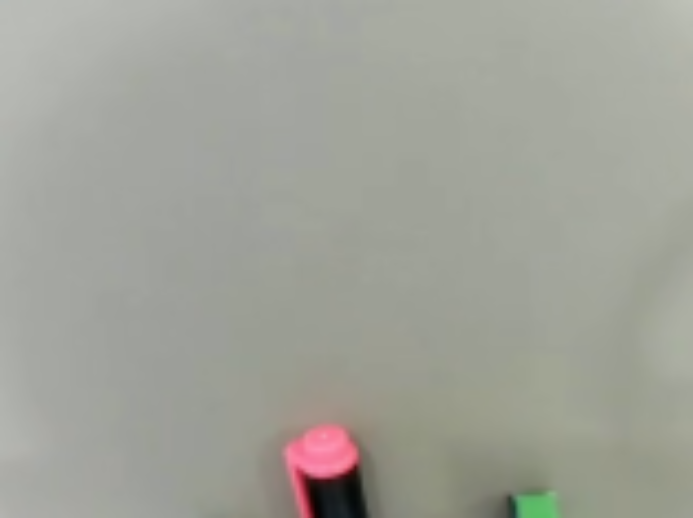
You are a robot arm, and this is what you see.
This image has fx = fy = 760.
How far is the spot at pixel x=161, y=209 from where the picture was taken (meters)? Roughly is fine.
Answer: Around 0.13m.
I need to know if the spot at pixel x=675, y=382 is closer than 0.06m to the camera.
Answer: Nope.
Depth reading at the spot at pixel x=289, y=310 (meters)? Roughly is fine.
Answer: Around 0.13m.
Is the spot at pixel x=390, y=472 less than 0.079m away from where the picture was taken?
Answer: Nope.
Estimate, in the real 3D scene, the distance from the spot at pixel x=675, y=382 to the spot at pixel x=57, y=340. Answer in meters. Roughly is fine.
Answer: Around 0.12m.
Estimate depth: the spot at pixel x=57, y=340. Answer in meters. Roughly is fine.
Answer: Around 0.13m.
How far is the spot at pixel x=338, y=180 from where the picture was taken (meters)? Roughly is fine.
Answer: Around 0.12m.
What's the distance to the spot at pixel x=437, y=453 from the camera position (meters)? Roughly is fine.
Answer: Around 0.14m.
